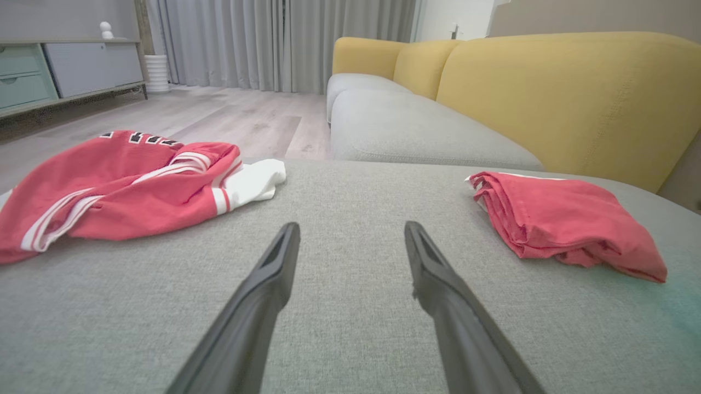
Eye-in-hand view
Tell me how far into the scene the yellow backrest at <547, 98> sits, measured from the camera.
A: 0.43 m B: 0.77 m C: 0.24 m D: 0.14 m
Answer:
B
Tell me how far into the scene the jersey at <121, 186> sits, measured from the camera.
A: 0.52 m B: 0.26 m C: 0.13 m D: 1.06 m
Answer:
B
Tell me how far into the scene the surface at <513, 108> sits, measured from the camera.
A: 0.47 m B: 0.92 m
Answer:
B
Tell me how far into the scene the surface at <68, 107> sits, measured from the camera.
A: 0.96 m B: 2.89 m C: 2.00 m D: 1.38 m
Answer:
C
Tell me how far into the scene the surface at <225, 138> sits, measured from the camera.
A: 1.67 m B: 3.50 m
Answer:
A
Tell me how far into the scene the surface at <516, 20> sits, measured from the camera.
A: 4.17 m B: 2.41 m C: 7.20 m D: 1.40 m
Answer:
D
